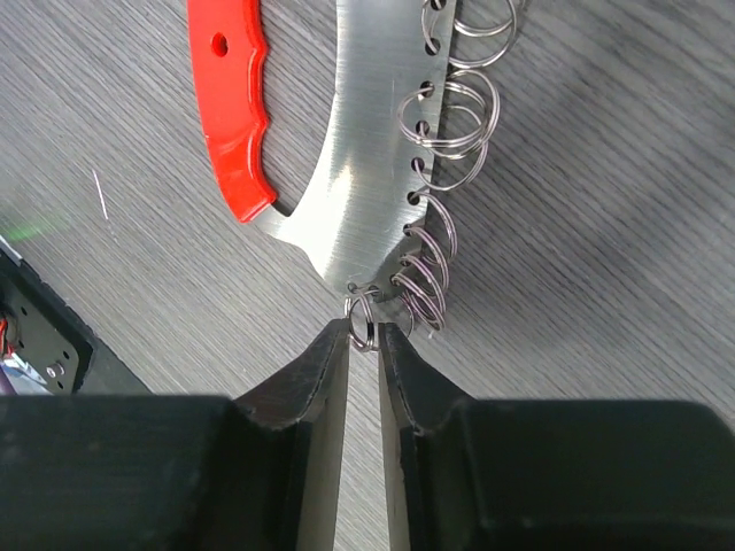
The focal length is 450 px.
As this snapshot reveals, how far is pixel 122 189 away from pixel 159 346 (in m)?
0.086

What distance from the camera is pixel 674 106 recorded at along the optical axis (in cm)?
9.8

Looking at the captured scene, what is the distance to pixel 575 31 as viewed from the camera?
3.98 inches

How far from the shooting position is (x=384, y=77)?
0.409 ft

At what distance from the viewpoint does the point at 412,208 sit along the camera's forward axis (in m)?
0.133

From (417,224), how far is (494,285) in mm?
30

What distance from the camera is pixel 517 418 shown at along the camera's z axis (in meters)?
0.033

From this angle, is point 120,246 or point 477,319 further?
point 120,246

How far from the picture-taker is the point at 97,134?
194 mm

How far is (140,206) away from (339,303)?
0.344 ft

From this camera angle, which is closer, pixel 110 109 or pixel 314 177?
pixel 314 177

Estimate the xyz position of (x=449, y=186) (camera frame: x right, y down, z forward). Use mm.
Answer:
(22, -25, 126)

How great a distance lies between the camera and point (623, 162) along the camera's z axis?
10.7 centimetres

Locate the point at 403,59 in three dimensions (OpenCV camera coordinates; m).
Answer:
(0.009, -0.058, 0.120)

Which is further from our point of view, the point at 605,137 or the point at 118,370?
the point at 118,370

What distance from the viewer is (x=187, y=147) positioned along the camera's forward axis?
172 millimetres

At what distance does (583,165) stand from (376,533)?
192mm
